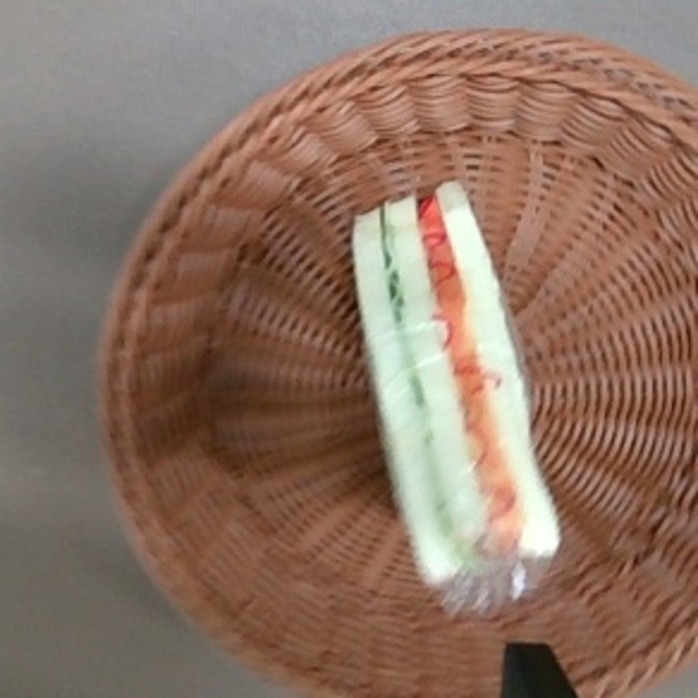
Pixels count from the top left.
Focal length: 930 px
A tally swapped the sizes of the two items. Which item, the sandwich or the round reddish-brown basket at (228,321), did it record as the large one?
The sandwich
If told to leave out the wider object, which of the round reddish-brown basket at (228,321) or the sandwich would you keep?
The sandwich
